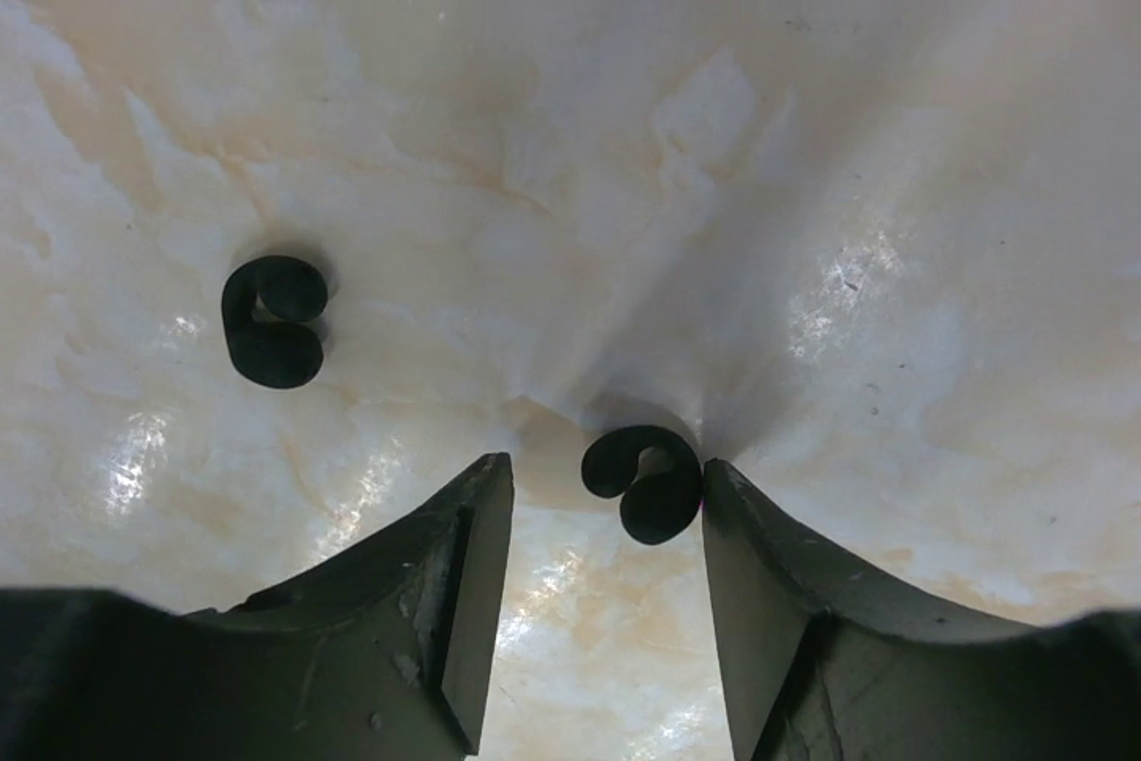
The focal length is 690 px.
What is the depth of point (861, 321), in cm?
13.3
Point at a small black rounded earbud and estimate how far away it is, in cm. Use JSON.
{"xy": [273, 347], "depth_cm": 13.7}
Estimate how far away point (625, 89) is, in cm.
11.6
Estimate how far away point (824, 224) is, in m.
0.124
